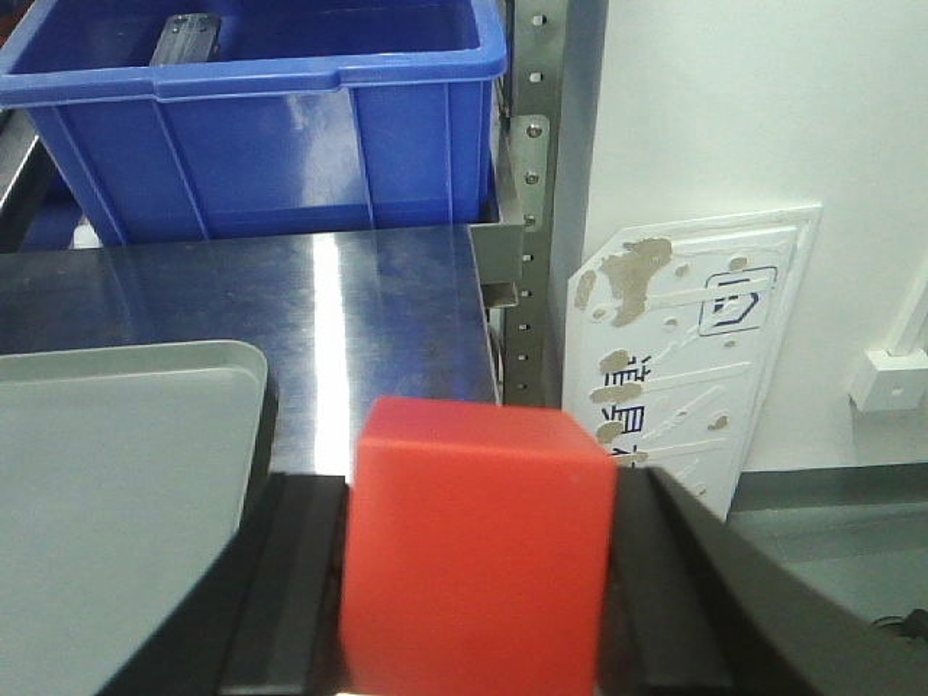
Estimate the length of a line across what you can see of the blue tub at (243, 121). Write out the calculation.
Physical size ≈ 31.4 cm
Endpoints: (35, 121), (489, 121)
Size in the image = 489 - 35 = 454 px
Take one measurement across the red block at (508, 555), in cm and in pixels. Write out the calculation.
Physical size ≈ 3.2 cm
Endpoints: (346, 543), (605, 563)
Size in the image = √((605 - 346)² + (563 - 543)²) = 260 px
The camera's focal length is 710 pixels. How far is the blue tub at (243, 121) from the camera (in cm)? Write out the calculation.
Depth = focal length · physical size / size in the image = 710 · 31.4 / 454 = 49.1 cm
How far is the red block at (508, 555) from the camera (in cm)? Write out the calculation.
Depth = focal length · physical size / size in the image = 710 · 3.2 / 260 = 8.7 cm
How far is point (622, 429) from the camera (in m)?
1.065
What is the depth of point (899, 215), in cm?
90.9
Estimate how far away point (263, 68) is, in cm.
47.7
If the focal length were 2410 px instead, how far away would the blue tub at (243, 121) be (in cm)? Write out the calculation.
Depth = focal length · physical size / size in the image = 2410 · 31.4 / 454 = 166.7 cm
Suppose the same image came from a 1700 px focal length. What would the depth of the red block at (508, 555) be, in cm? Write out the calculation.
Depth = focal length · physical size / size in the image = 1700 · 3.2 / 260 = 20.9 cm
